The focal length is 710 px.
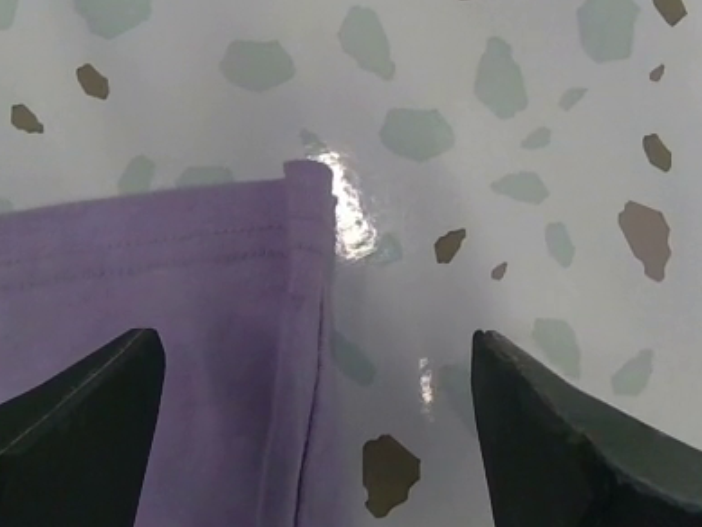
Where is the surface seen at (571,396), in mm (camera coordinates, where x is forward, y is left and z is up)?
(107, -33, -20)

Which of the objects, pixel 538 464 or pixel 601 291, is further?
pixel 601 291

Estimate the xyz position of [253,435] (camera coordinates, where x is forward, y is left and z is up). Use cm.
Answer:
(17.7, 2.4, -4.3)

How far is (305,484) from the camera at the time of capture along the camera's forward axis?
0.579ft

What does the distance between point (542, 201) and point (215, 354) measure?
92 millimetres

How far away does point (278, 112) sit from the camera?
18.2 centimetres

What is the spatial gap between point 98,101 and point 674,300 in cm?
15.7

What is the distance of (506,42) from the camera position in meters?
0.182

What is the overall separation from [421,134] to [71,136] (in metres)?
0.091

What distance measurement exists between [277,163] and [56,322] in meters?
0.069

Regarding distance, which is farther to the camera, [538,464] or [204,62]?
[204,62]

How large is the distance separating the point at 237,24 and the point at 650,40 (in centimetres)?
10.9

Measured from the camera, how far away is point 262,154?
0.181 meters

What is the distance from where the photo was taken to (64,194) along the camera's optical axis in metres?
0.181

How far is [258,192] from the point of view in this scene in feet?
0.592

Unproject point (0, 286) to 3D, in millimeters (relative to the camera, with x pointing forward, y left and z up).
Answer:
(180, 90, -6)

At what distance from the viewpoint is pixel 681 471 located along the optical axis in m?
0.078

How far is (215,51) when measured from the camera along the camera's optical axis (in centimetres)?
18.3

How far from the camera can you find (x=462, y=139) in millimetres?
181

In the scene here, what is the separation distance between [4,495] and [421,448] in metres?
0.113
